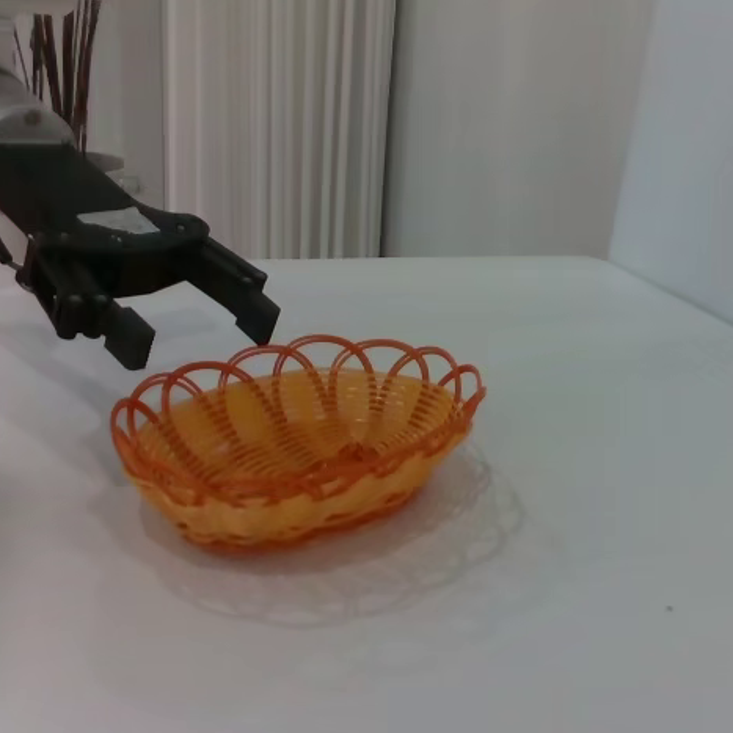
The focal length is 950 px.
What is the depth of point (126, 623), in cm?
31.1
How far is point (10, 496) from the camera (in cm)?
38.2
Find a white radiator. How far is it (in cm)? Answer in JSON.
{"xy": [278, 79], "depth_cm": 160.1}
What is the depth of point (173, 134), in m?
1.615
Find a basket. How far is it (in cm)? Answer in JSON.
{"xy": [302, 451], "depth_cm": 42.7}
